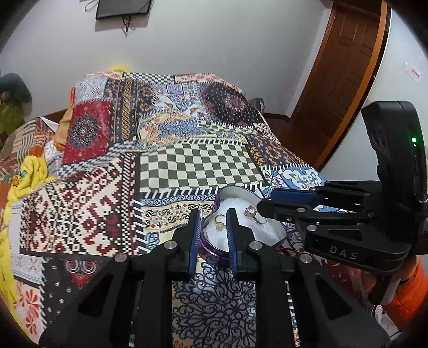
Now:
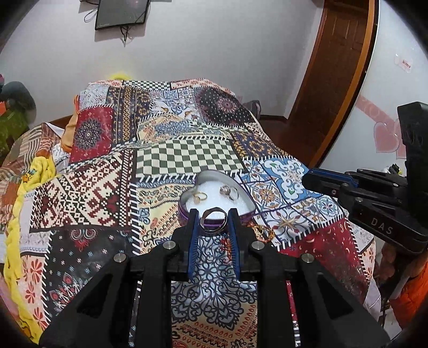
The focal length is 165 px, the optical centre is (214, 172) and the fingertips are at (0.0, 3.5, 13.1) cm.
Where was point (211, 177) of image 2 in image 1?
[233, 194]
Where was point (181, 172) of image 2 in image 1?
[194, 185]
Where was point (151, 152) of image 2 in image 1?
[158, 159]
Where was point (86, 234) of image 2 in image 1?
[84, 267]
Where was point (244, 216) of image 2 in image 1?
[275, 245]
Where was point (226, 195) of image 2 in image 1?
[251, 217]
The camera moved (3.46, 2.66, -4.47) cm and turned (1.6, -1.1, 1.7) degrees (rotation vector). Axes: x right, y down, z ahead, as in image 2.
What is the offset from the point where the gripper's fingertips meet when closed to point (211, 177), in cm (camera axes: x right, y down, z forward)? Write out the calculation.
Same point in image 1: (233, 194)
Lens distortion: small
With the camera's turn undone = (233, 194) rotated by (-1.6, 1.1, -1.7) degrees = (237, 198)
Parallax in x = 237 - 211 = 26 px
Pixels from centre = 237 - 214 = 23 px
Depth = (focal length * move right - pixels from centre * move ahead) / parallax = (165 * 3.46 - 23 * (-4.47)) / 26 = (570.9 - (-102.81)) / 26 = 673.71 / 26 = 25.9 cm
Right of the camera: about -0.6 cm
Down from the camera: about 0.7 cm
From the fingertips = (right, down, depth) - fingertips = (-0.6, 0.7, 25.9) - (0.0, 3.5, 13.1) = (-0.6, -2.8, 12.8) cm
If I closed now, would that point be between the fingertips? no
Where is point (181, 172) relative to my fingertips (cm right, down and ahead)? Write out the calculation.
Same point in image 1: (194, 185)
Lens distortion: small
With the camera's turn undone = (194, 185) rotated by (-1.6, 1.1, -1.7) degrees = (198, 190)
Parallax in y = 190 - 172 = 18 px
Pixels from centre = 190 - 172 = 18 px
Depth = (focal length * move down - pixels from centre * move ahead) / parallax = (165 * 2.66 - 18 * (-4.47)) / 18 = (438.9 - (-80.46)) / 18 = 519.36 / 18 = 28.9 cm
Right of the camera: about -6.0 cm
Down from the camera: about 0.0 cm
From the fingertips = (right, down, depth) - fingertips = (-6.0, 0.0, 28.9) - (0.0, 3.5, 13.1) = (-6.0, -3.5, 15.8) cm
If I closed now, would that point be between the fingertips? no
